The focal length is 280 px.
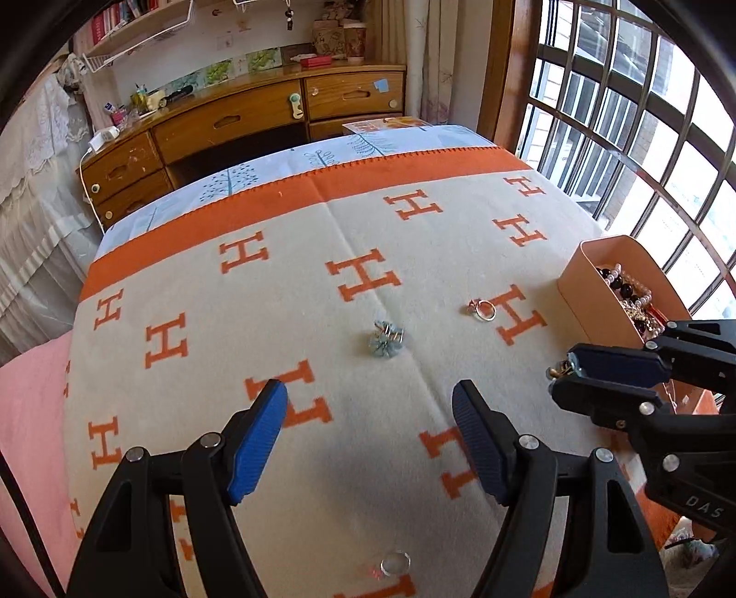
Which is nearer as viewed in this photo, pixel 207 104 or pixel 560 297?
pixel 560 297

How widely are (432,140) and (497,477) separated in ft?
1.496

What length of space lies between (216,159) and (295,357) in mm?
916

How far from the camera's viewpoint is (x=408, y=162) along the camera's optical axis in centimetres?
32.9

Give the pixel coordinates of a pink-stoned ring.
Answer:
(480,309)

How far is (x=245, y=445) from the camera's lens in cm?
7.5

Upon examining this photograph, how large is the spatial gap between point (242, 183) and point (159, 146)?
674mm

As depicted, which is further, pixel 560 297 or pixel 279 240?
pixel 279 240

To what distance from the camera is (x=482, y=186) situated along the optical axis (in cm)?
29.8

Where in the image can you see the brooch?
(555,369)

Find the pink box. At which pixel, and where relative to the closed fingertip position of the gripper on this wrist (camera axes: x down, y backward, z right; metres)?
(581, 275), offset (-0.064, -0.048, 0.173)

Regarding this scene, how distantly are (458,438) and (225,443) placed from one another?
0.426ft

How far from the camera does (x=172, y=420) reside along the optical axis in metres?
0.155

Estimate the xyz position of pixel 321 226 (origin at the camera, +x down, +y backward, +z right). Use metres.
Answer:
(-0.080, -0.255, -0.042)

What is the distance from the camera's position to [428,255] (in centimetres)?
23.2

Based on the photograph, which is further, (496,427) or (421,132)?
(421,132)

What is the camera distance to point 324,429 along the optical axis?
0.156m

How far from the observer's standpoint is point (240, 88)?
1.898 feet

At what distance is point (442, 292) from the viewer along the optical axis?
210 mm

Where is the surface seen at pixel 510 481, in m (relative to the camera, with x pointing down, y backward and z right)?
(0.047, -0.061, 0.040)

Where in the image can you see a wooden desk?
[258,120]
